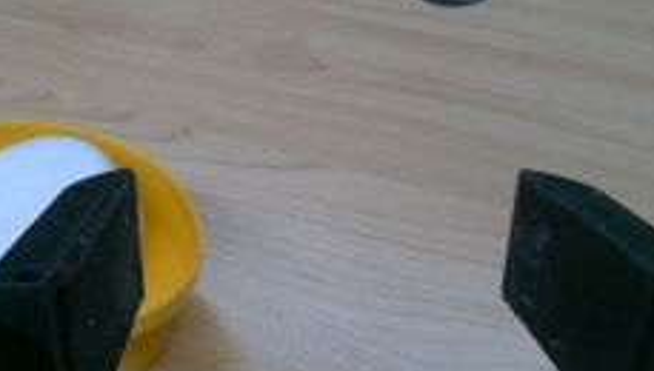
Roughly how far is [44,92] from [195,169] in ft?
0.342

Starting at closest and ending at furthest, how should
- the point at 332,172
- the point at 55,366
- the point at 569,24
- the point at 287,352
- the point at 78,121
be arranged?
1. the point at 55,366
2. the point at 287,352
3. the point at 332,172
4. the point at 78,121
5. the point at 569,24

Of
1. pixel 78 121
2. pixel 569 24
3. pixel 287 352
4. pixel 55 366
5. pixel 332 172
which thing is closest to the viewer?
pixel 55 366

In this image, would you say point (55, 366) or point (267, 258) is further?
point (267, 258)

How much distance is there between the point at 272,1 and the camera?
35.5cm

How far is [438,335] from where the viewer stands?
0.231 meters

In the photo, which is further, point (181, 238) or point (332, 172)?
point (332, 172)

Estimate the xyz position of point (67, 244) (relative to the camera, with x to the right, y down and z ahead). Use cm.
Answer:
(-3.3, 0.7, 7.6)

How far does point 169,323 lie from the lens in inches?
9.03

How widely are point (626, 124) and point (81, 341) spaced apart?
0.278m

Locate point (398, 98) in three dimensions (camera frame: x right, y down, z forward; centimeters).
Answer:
(3.4, -4.2, 30.5)

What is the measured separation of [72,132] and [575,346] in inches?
7.47

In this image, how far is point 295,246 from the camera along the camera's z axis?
0.837 ft

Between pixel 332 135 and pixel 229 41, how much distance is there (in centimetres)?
8.9

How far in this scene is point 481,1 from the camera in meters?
0.367

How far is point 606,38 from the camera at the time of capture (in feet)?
1.076

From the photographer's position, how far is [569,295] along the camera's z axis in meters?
0.091

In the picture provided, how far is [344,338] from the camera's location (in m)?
0.231

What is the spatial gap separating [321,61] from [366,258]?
0.391 feet

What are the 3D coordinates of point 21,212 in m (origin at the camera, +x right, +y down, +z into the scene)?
(-0.099, 0.009, 0.192)

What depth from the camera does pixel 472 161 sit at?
0.281 m

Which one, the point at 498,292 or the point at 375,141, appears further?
the point at 375,141
